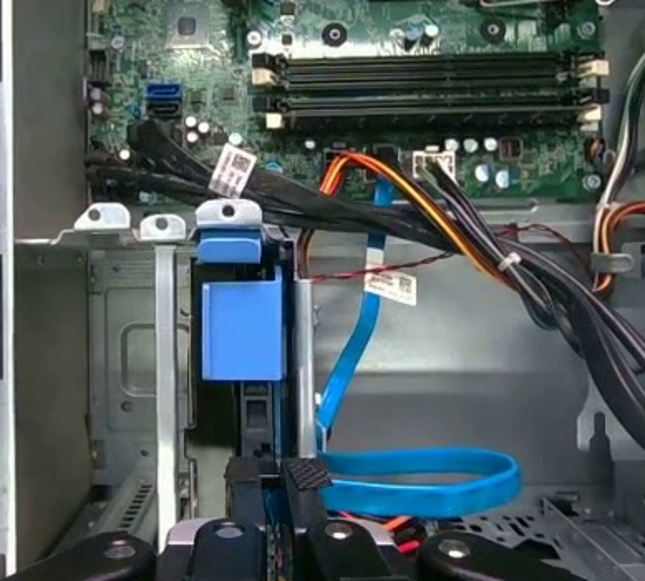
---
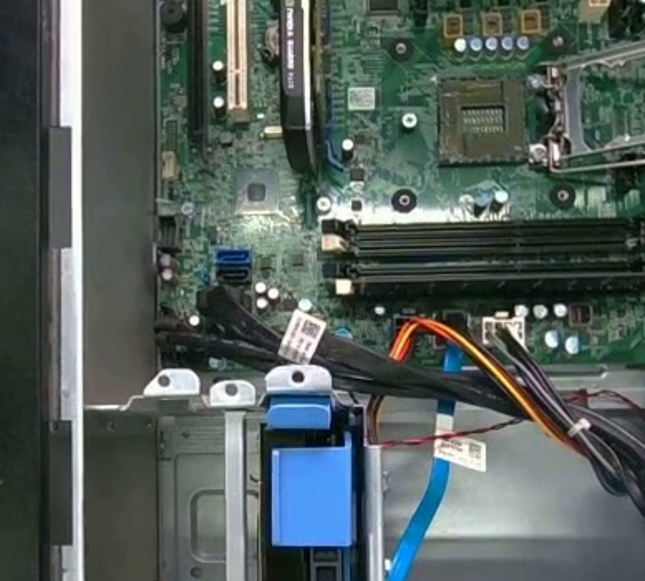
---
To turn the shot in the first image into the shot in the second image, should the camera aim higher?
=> yes
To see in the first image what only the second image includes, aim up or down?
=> up
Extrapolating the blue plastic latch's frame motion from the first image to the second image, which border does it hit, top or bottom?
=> bottom
